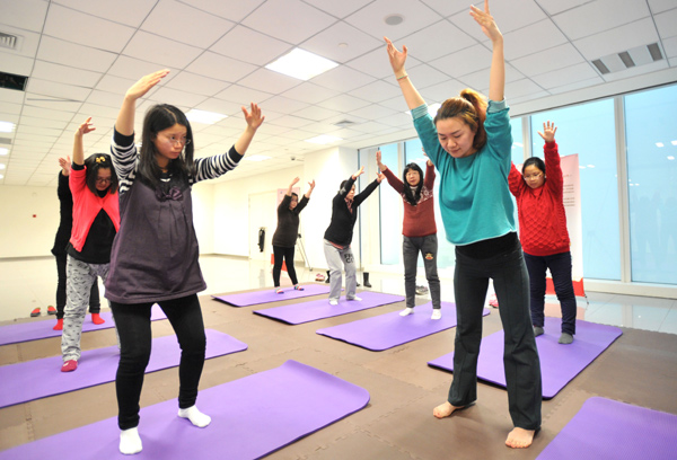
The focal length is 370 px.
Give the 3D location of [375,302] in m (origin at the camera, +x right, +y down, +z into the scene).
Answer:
(0.43, 0.86, 4.35)

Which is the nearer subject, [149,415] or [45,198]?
[149,415]

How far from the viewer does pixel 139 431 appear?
5.22 feet

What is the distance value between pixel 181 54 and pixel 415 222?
10.1 ft

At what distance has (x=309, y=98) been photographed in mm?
5398

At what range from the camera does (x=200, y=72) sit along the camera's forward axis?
175 inches

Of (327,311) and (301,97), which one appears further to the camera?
(301,97)

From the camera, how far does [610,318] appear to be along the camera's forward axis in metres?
3.71

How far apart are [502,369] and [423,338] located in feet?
2.58

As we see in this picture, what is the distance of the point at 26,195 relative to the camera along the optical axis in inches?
537

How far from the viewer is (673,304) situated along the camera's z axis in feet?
14.5

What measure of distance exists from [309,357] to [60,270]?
97.4 inches

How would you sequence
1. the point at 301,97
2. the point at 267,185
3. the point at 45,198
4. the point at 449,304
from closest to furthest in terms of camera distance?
1. the point at 449,304
2. the point at 301,97
3. the point at 267,185
4. the point at 45,198

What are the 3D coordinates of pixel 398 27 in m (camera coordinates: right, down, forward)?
(0.58, -1.95, 3.56)

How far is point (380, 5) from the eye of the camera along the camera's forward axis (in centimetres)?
320

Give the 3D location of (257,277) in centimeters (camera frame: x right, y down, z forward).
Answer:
(-164, 98, 753)

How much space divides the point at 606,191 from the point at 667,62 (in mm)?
1876

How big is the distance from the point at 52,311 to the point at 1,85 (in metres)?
2.94

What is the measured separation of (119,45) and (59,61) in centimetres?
89

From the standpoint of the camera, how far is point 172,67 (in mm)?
4277

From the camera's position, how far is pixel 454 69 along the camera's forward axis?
4504mm

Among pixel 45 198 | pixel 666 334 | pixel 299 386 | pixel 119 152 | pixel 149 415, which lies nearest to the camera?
pixel 119 152

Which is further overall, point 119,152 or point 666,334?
point 666,334
